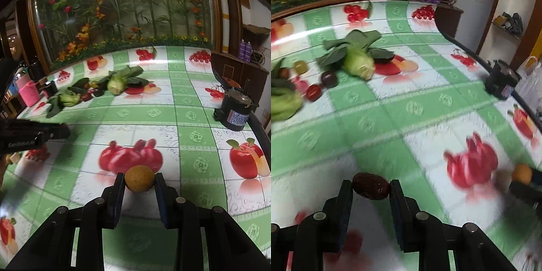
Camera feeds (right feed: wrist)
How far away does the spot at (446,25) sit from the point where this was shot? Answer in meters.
~1.238 m

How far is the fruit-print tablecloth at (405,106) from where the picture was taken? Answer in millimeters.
~213 mm

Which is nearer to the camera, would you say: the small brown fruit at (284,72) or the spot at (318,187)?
The spot at (318,187)

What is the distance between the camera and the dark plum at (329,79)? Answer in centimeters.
~19.7 cm

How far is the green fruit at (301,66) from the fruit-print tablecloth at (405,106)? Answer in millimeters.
~176 mm

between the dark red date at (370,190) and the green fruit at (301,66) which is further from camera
The green fruit

